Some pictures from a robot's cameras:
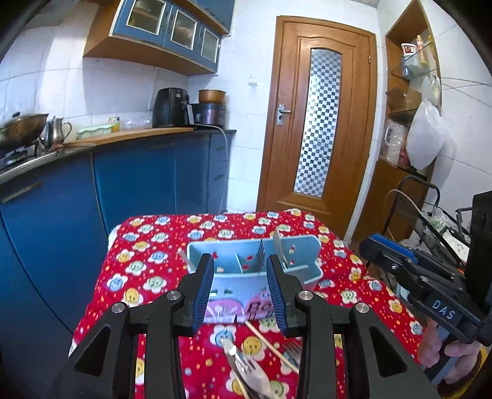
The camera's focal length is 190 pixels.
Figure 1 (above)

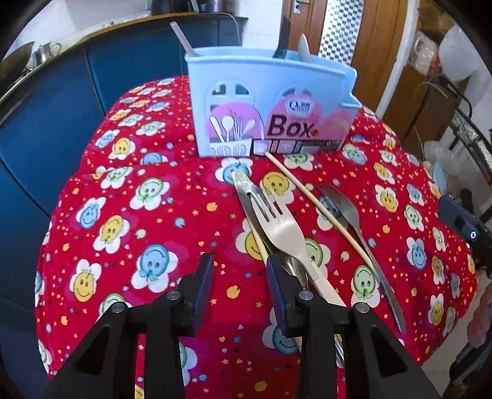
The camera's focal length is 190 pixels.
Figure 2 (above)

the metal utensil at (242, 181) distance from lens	17.1 cm
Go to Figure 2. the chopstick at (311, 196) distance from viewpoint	16.7 cm
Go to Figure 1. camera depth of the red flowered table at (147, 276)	29.9 cm
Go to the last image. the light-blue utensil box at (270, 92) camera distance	14.0 cm
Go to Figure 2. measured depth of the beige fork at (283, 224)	14.4 cm
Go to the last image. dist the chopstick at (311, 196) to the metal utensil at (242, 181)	6.5 cm
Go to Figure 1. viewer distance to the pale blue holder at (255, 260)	27.9 cm
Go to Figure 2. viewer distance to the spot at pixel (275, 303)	8.5 cm
